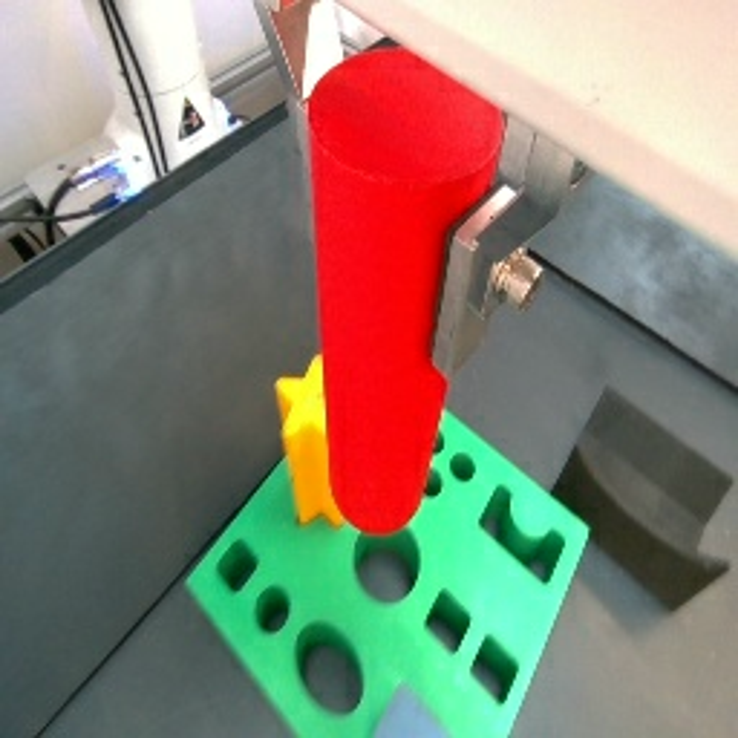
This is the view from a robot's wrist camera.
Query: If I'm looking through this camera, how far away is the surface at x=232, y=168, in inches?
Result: Somewhere near 16.3 in.
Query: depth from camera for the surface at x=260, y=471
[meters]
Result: The camera is 0.431 m from the surface at x=260, y=471.
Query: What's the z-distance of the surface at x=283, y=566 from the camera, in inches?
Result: About 13.8 in from the camera.
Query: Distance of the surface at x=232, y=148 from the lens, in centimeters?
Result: The depth is 43.1 cm.
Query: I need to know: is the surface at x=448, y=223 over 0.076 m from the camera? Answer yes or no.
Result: Yes.
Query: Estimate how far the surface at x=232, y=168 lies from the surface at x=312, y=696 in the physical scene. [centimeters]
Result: About 34.6 cm, straight-line.
